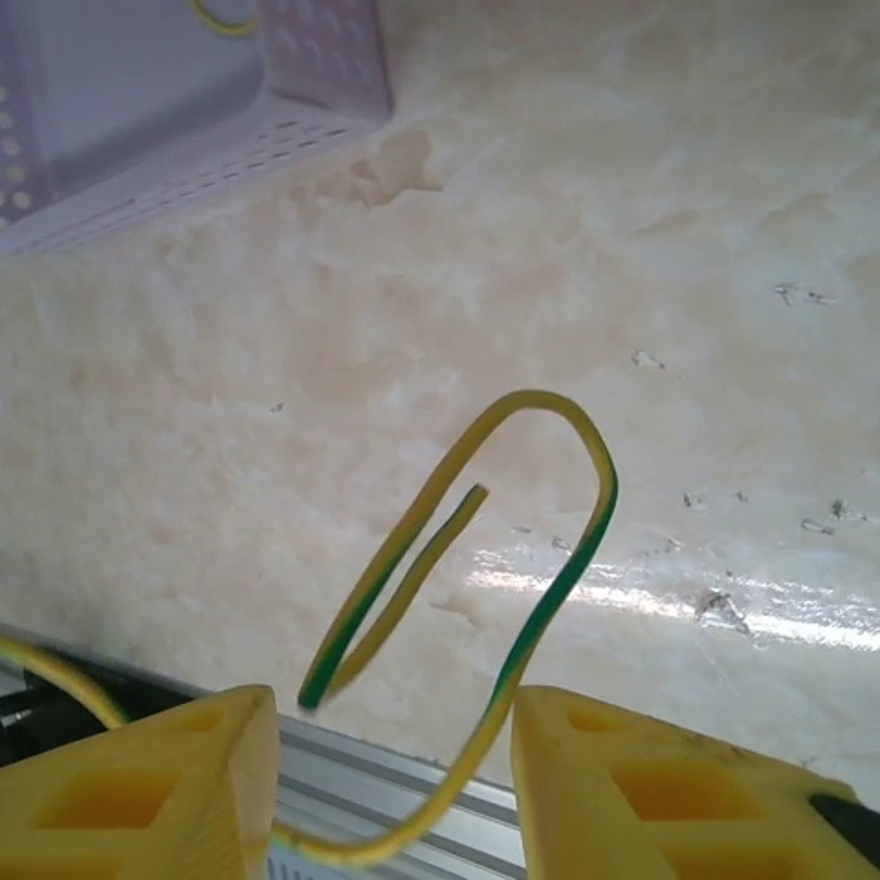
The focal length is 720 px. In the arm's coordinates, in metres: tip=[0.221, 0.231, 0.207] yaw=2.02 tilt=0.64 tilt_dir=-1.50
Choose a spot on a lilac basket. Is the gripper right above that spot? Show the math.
Lilac basket: at (50, 123)
Where the gripper would land: (710, 442)
Error right in the picture ≈ -0.364 m
Error up in the picture ≈ 0.145 m
Picture right, in the arm's axes = (cos(yaw), sin(yaw)) = (cos(2.02), sin(2.02)) = (-0.434, 0.901)
Picture up, in the arm's axes = (-sin(yaw), cos(yaw)) = (-0.901, -0.434)
Move = error right × picture right + error up × picture up = -0.364 × (-0.434, 0.901) + 0.145 × (-0.901, -0.434) = (0.027, -0.391) m
Target = tip + move = (0.221, 0.231) + (0.027, -0.391) = (0.248, -0.160) m
Length of the move = √(0.027² + (-0.391)²) = 0.392 m
Lined up (within 0.02 m)? 0.392 ≥ 0.02, so no
